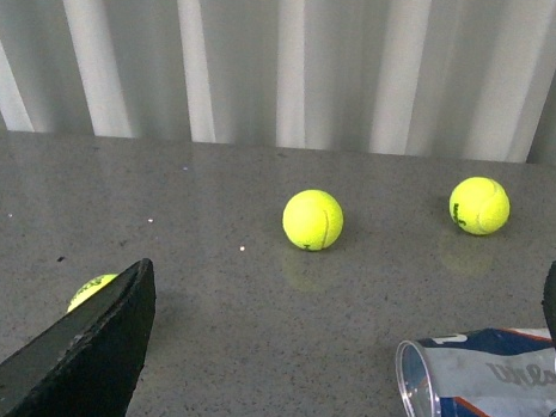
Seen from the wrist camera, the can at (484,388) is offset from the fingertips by 0.109 meters right.
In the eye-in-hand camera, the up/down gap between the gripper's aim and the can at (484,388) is 0.200 meters down.
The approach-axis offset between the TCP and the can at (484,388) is 0.120 meters.
